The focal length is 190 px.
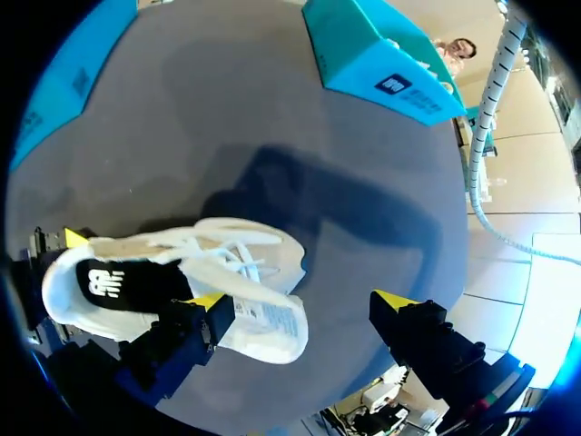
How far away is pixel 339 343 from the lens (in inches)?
11.10

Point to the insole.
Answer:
[119,286]

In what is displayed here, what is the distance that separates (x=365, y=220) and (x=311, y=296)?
0.475ft

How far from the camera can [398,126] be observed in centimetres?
34.2

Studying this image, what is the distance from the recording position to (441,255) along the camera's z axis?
439 millimetres

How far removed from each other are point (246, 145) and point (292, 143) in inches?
2.47

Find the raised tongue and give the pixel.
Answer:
[265,320]

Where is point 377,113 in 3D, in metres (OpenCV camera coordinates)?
(0.146, -0.219, 0.314)

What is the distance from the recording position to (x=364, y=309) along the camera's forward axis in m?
0.303

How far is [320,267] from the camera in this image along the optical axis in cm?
26.1

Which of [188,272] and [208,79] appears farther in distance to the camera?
[208,79]

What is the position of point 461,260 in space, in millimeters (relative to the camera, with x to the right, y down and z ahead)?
(610, 142, 541)

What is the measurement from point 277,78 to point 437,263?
0.562m

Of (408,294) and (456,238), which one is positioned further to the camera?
(456,238)

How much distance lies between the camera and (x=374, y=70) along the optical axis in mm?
205

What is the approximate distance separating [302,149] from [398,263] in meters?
0.276

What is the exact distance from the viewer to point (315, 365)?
263 millimetres

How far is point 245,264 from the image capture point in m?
0.147

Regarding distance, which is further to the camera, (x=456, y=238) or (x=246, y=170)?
(x=456, y=238)
